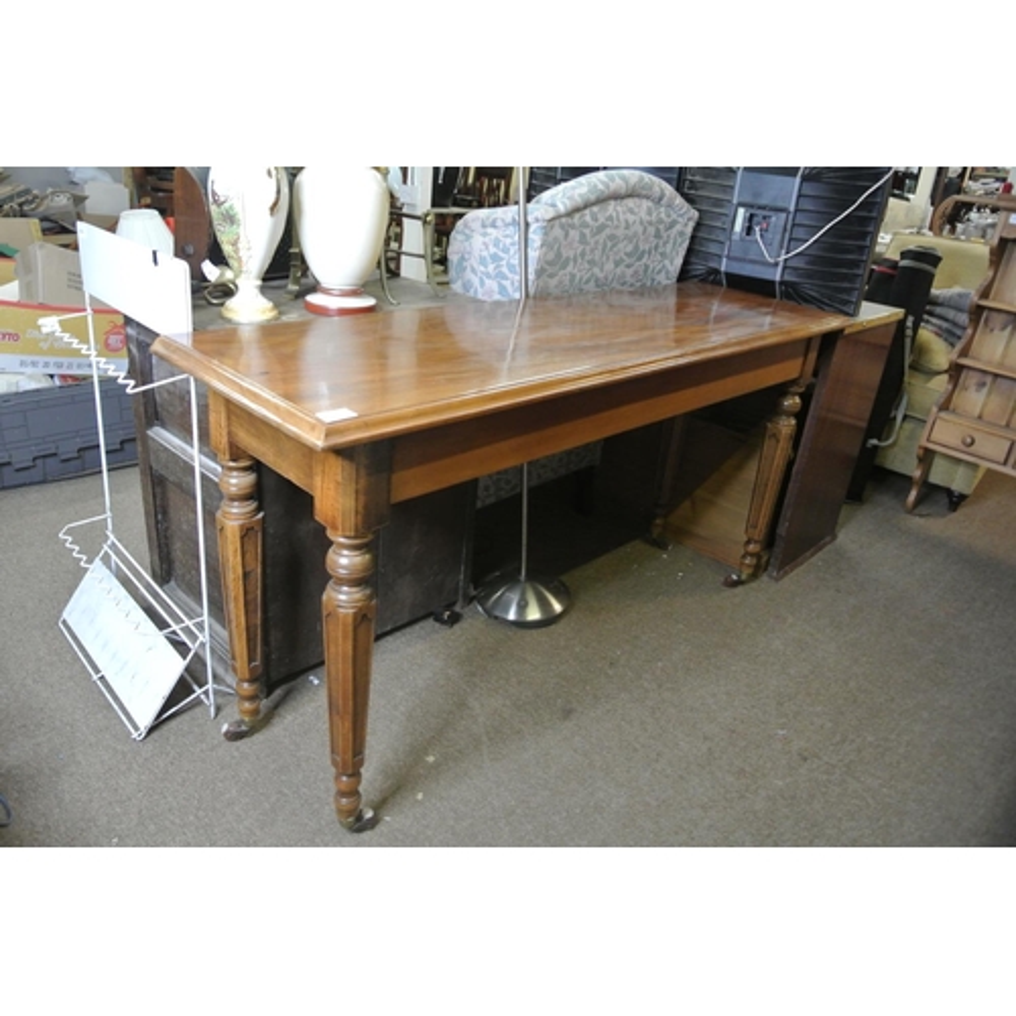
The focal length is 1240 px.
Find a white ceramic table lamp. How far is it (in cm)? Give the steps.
Pixel: (248, 232)
Edge pixels: (246, 167), (250, 322)
Apparent span = sqrt((250 - 246)**2 + (322 - 167)**2) = 155 px
True span ~ 30.2 cm
Depth = focal length * true span / apparent span = 1240 * 30.2 / 155 = 241.6 cm
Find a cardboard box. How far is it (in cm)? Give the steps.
Pixel: (51, 277)
Edge pixels: (17, 257), (106, 309)
Apparent span = sqrt((106 - 17)**2 + (309 - 257)**2) = 103 px
True span ~ 30.4 cm
Depth = focal length * true span / apparent span = 1240 * 30.4 / 103 = 366.0 cm
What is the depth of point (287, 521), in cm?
254.0
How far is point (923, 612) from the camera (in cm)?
331.0
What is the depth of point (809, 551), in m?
3.553
